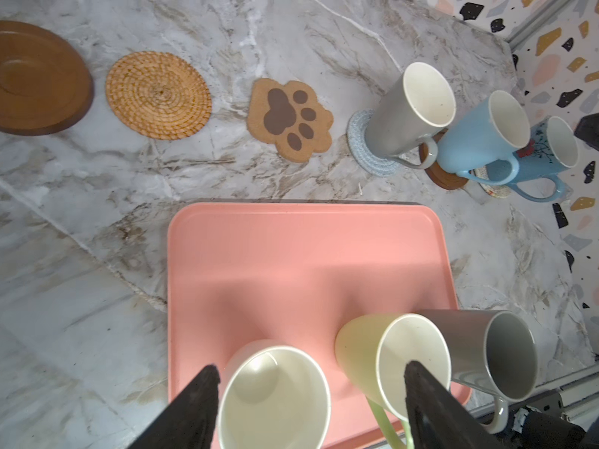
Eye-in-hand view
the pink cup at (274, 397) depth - 10 in
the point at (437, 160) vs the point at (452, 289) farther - the point at (437, 160)
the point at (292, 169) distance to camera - 14 in
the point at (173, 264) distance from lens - 10 in
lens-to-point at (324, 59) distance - 16 in
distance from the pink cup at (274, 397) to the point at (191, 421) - 8 in
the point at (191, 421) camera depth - 3 in
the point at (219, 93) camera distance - 13 in
